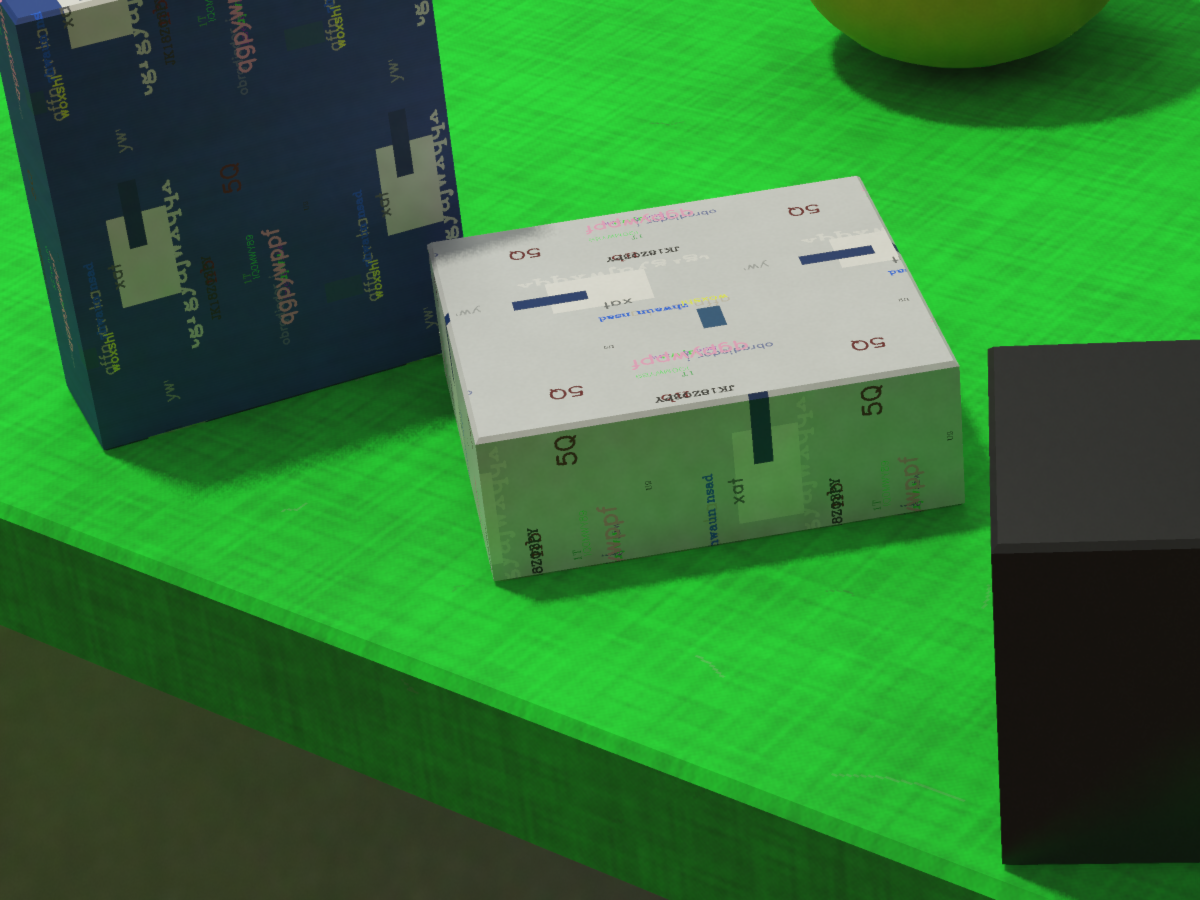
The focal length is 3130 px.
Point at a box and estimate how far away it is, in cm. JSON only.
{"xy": [694, 377], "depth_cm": 52.3}
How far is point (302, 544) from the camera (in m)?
0.54
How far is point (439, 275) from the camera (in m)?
0.56
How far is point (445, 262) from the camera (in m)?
0.57
